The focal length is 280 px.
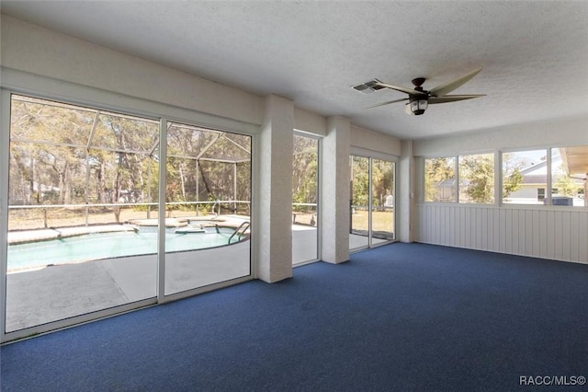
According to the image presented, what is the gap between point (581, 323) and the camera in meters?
2.72

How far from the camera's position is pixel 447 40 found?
2.46m

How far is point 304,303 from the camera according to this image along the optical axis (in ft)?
10.5

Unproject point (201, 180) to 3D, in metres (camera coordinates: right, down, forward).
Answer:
(-1.44, -0.24, 4.34)

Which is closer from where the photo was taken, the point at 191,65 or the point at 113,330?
the point at 113,330

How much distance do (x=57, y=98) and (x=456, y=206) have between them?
7206 mm

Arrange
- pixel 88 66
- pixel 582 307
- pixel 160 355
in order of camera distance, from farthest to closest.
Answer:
pixel 582 307 → pixel 88 66 → pixel 160 355

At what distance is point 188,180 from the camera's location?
4133 millimetres

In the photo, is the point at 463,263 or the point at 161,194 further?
the point at 463,263

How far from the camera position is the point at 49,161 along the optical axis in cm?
330

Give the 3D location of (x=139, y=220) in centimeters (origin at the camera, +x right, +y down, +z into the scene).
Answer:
(-227, 36, 409)

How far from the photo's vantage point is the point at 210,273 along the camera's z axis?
416cm

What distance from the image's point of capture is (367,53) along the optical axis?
2.72 metres

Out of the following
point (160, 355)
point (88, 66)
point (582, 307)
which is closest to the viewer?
point (160, 355)

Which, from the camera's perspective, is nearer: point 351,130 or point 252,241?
point 252,241

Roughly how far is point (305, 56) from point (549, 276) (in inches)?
189

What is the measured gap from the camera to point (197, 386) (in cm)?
185

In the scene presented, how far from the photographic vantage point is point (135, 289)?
356 cm

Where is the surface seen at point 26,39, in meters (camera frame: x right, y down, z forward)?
(-2.19, -1.28, 2.28)

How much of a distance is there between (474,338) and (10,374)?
3582mm

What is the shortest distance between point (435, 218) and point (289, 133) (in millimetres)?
4660

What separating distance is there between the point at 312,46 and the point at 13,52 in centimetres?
245

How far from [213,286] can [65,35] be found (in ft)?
9.85
